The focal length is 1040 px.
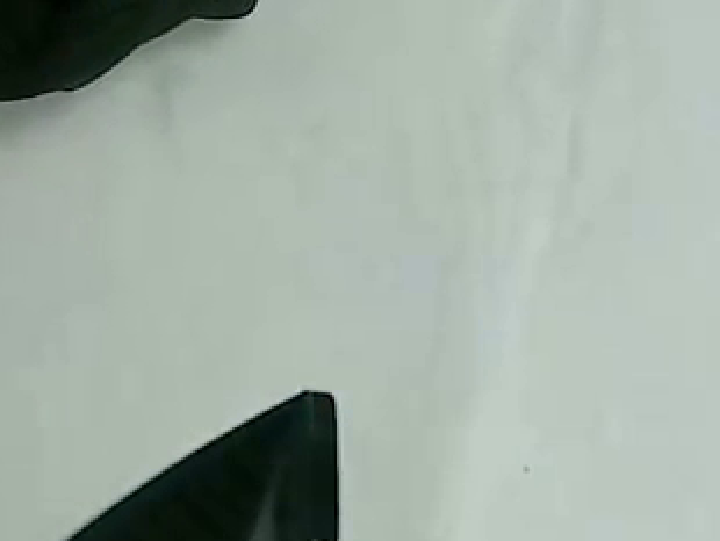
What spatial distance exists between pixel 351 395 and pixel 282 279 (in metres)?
0.033

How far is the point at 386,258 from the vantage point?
0.824 ft

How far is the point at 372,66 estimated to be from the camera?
0.807 feet

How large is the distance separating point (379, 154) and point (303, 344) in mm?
49

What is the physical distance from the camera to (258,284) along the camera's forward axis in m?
0.250

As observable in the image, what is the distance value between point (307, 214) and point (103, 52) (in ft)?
0.196

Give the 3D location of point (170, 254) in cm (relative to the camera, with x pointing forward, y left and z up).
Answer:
(24.8, 4.4, 0.4)

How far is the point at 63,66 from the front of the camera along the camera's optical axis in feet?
0.720

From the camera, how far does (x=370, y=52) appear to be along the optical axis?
0.246 metres

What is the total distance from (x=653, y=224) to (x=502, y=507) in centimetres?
8.0

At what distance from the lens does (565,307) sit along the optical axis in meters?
0.255

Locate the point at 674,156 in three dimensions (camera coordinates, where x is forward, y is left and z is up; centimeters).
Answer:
(25.4, -7.7, 2.8)

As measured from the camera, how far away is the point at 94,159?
0.244 metres

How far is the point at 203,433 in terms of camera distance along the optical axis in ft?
0.830

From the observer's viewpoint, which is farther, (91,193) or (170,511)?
(91,193)

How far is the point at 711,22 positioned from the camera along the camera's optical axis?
251 millimetres

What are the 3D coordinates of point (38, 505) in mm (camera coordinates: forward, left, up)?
(252, 77, -56)

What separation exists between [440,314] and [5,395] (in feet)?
0.342

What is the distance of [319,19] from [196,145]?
41mm

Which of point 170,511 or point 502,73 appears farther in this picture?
point 502,73
